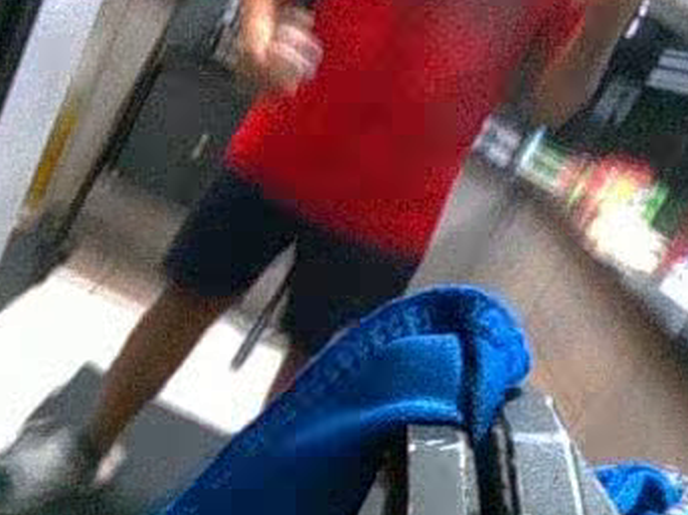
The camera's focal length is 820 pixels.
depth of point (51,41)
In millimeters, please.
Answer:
905 mm from the camera.
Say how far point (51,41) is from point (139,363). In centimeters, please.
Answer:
My estimate is 52.9 cm.
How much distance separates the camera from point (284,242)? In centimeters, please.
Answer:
119.4 cm from the camera.
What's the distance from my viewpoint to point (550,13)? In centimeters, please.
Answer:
Depth: 107.0 cm.
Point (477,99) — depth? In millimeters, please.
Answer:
Estimated at 1106 mm.
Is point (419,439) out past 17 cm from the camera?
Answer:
No
